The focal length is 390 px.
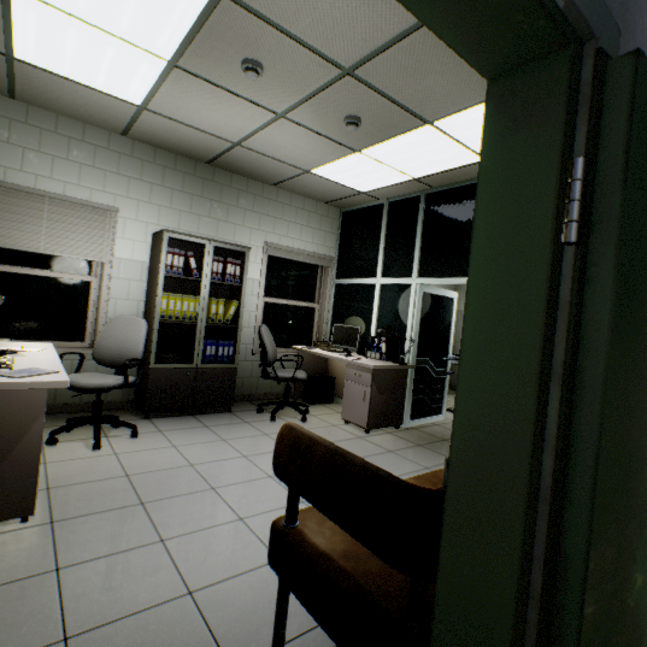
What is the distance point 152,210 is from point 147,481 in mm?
3331

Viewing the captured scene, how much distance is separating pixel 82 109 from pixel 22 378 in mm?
3168

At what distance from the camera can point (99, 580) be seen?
2.02 meters

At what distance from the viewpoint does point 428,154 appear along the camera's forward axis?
13.5 feet

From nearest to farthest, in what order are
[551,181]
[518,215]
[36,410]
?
[551,181] < [518,215] < [36,410]

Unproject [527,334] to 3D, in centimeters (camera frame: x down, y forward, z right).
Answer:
(2, 83, 45)

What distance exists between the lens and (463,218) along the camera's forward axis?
4.73 metres

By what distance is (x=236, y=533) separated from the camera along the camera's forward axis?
8.22ft

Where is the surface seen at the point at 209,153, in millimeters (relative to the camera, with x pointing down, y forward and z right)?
(-2145, 4879, -1424)

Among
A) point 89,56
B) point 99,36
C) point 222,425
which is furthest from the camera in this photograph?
point 222,425

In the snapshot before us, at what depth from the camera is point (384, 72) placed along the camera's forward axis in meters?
2.84

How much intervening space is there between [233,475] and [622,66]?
3.44 metres

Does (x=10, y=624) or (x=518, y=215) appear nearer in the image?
(x=518, y=215)

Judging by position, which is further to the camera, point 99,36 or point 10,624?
point 99,36

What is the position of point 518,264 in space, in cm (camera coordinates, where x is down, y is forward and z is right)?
(-14, 85, 45)

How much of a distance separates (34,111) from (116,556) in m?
4.48

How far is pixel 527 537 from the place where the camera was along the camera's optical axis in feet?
2.69

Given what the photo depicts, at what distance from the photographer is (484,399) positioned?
90 centimetres

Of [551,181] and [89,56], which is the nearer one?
[551,181]

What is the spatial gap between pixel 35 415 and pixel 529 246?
279 centimetres

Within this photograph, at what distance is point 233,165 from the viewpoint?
520cm

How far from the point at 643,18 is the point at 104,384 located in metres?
4.18

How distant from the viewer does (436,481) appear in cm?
219
